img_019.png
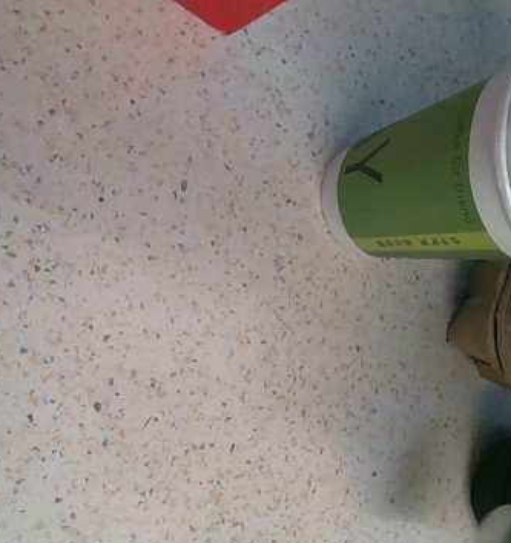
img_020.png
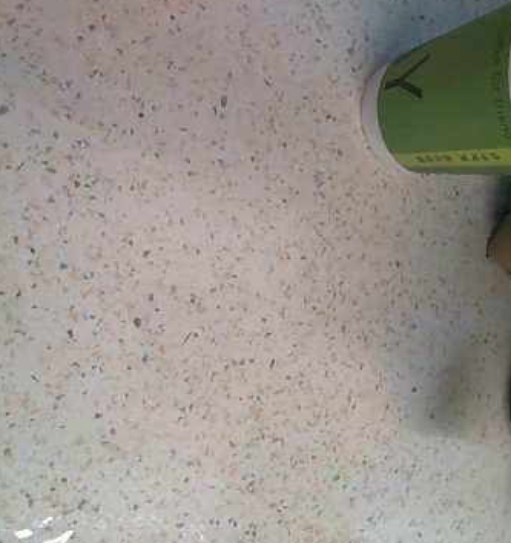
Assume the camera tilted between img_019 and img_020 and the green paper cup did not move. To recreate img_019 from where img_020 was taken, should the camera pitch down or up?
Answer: up
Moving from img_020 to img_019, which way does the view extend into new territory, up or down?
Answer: up
